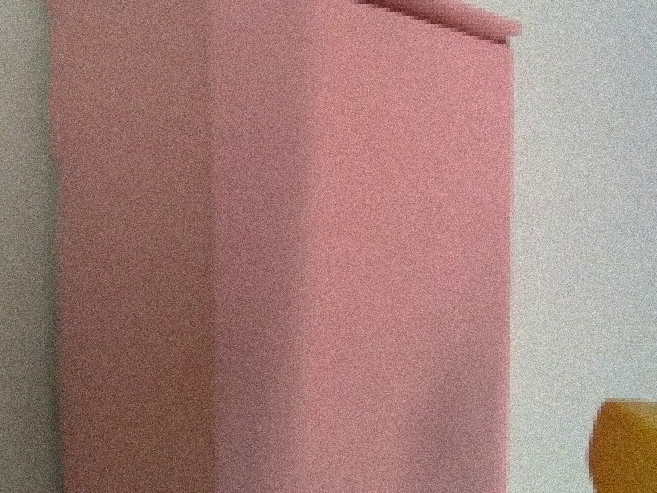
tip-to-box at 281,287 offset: 0.1 centimetres left / 1.9 centimetres up / 1.0 centimetres forward.
